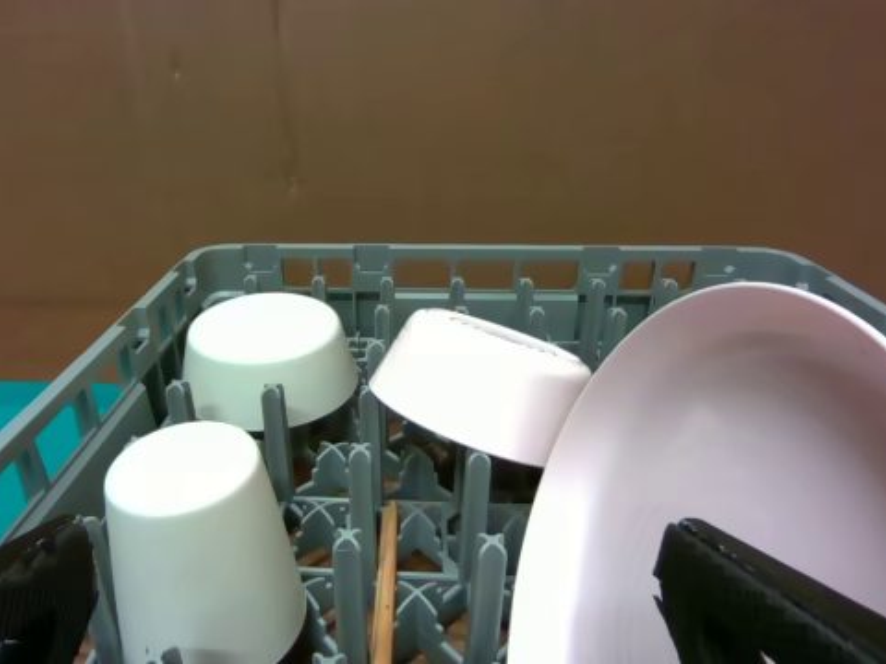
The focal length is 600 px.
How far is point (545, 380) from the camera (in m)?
0.273
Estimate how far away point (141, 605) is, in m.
0.212
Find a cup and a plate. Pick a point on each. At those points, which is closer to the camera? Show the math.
Cup: at (203, 563), depth ≈ 20.9 cm
Plate: at (761, 423), depth ≈ 17.6 cm
Depths: 17.6 < 20.9
Answer: plate
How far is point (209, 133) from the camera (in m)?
0.580
